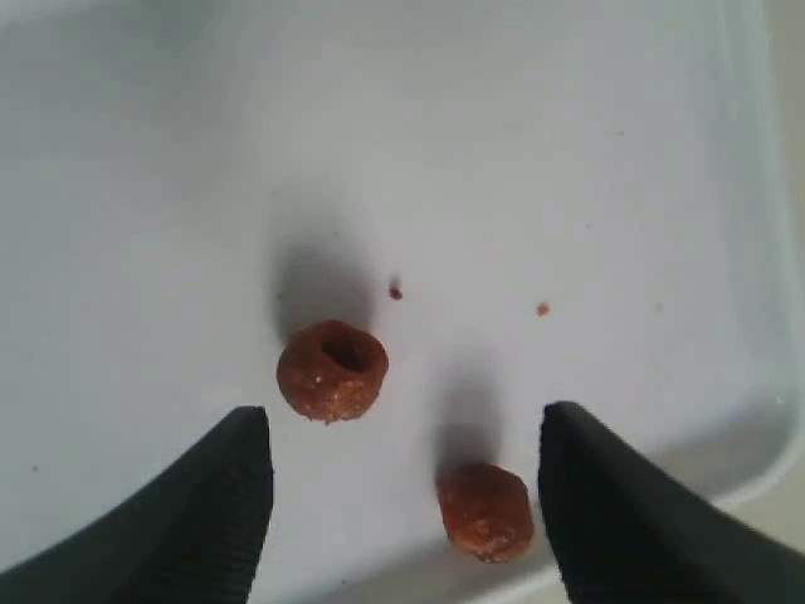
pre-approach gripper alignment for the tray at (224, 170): 4.3 centimetres left and 4.5 centimetres up.
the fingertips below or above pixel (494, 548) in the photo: Above.
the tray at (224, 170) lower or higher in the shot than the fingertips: Higher.
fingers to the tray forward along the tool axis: 4.9 centimetres.
